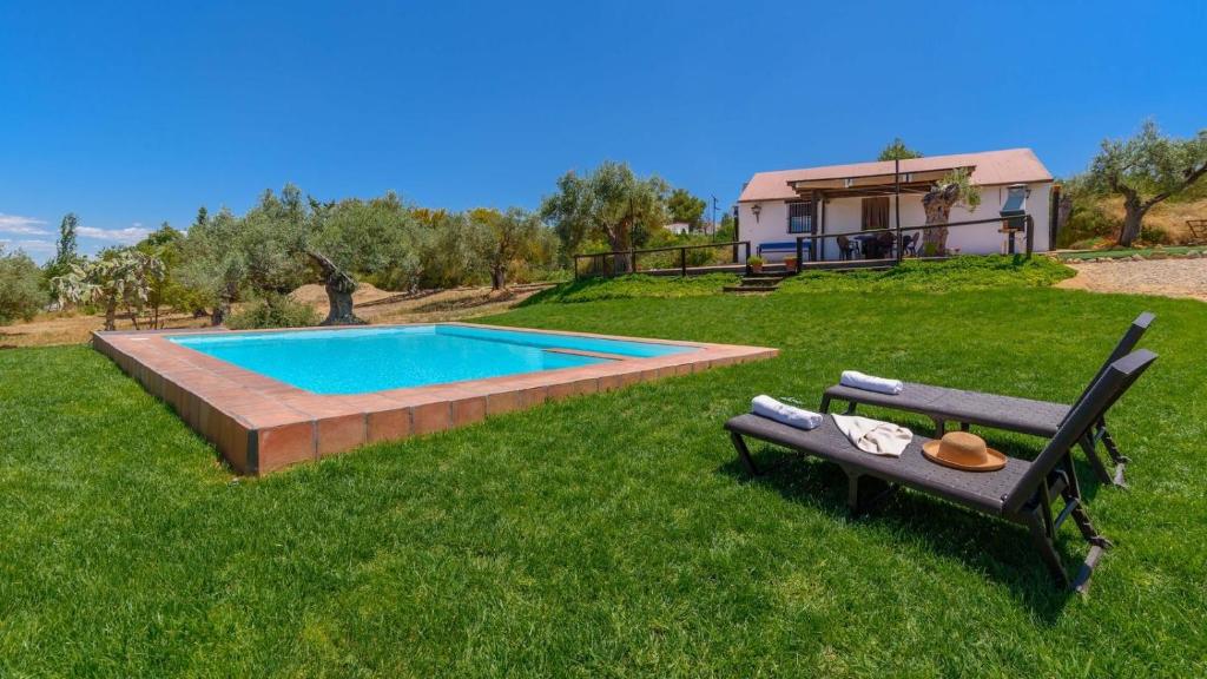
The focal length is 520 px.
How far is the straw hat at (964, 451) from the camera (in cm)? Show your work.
Endpoints: (922, 445), (1006, 459)
Actual span ≈ 39.5 cm
Apparent span = √((1006 − 922)² + (459 − 445)²) = 85 px
Depth = focal length × actual span / apparent span = 520 × 39.5 / 85 = 241.6 cm
